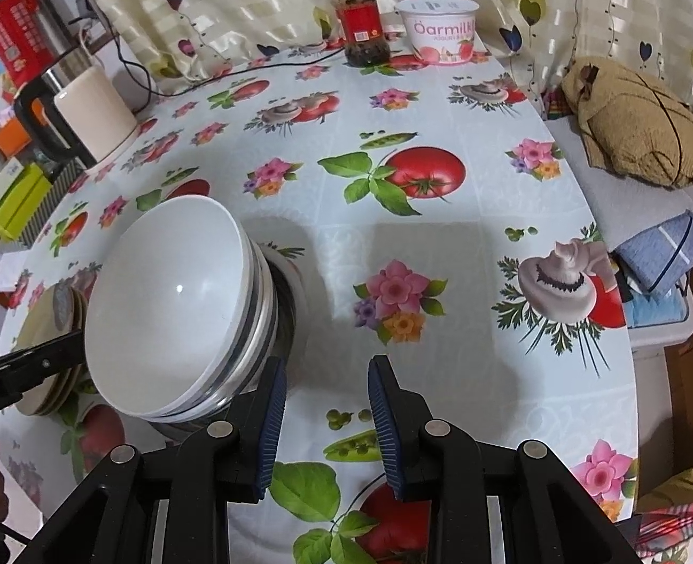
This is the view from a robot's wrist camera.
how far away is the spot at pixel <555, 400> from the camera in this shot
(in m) 0.148
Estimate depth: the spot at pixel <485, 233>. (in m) 0.213
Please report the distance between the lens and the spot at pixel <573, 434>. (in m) 0.135
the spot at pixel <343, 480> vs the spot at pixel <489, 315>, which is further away spot at pixel <489, 315>
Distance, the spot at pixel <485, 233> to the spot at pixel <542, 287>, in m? 0.055
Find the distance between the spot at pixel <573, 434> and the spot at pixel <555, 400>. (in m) 0.023
